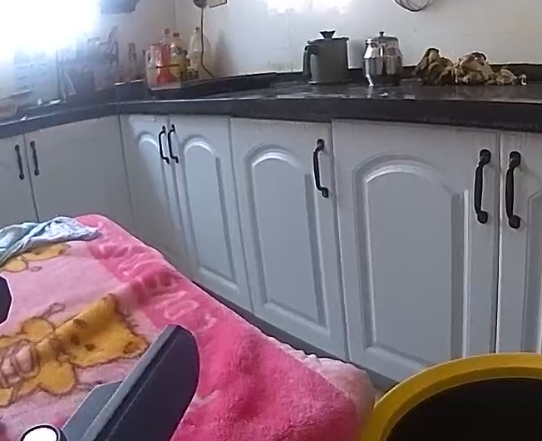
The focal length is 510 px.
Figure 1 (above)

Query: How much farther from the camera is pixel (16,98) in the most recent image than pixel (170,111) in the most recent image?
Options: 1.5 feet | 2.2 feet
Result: 1.5 feet
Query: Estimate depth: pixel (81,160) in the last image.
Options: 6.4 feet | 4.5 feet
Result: 6.4 feet
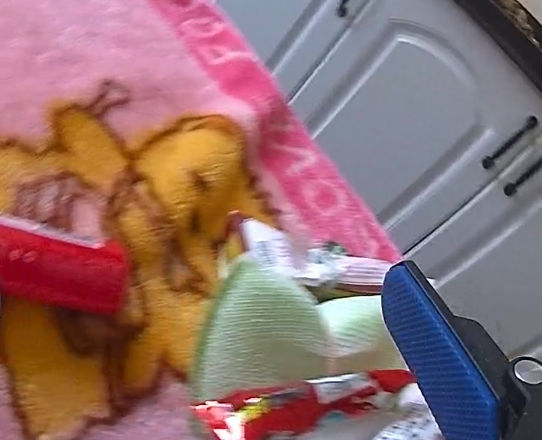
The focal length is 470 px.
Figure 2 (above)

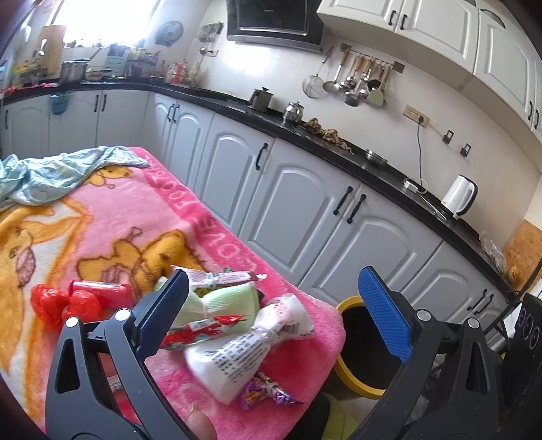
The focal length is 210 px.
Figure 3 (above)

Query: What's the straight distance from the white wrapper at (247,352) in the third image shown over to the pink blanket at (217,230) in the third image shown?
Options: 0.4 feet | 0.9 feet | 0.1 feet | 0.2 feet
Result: 0.9 feet
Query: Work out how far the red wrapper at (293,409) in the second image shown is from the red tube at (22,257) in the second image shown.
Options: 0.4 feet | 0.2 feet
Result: 0.4 feet
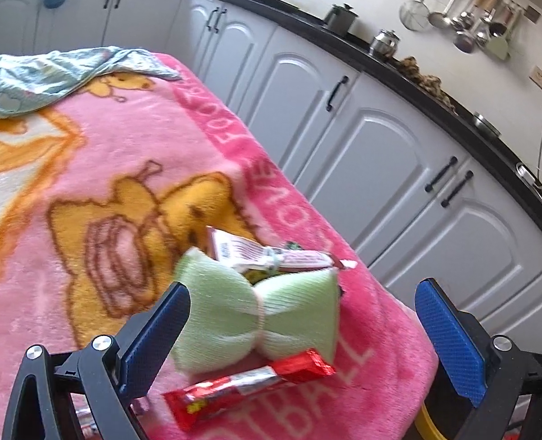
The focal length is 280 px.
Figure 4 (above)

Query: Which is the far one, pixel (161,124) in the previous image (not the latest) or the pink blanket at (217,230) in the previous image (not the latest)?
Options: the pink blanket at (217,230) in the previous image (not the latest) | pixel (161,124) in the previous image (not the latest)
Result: pixel (161,124) in the previous image (not the latest)
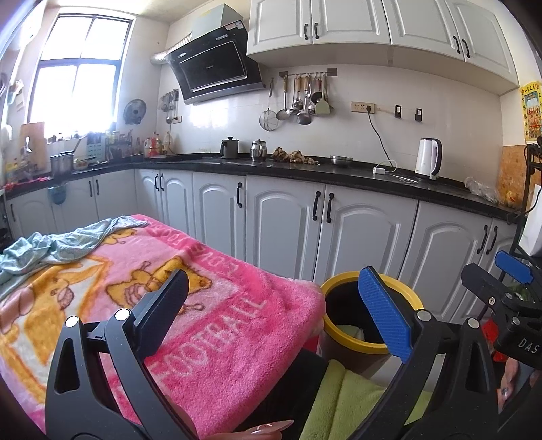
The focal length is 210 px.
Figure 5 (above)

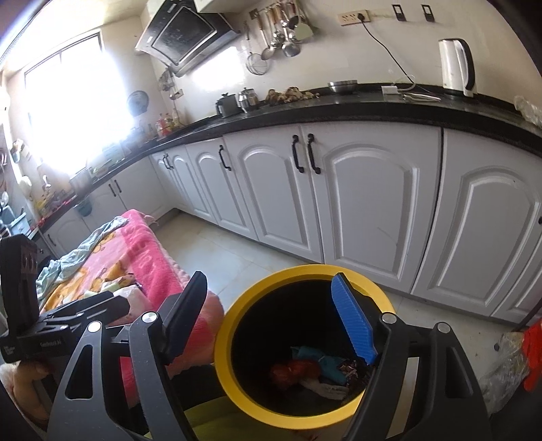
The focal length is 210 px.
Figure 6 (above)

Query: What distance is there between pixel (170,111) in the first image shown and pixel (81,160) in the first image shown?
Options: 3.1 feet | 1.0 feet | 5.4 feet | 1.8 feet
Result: 1.8 feet
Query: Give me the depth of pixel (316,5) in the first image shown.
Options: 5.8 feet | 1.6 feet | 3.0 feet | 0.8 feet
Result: 5.8 feet
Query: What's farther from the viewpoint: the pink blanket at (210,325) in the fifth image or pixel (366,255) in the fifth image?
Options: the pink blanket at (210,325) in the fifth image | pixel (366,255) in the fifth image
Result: pixel (366,255) in the fifth image
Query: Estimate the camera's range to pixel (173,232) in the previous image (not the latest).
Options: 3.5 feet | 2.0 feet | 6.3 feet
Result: 2.0 feet
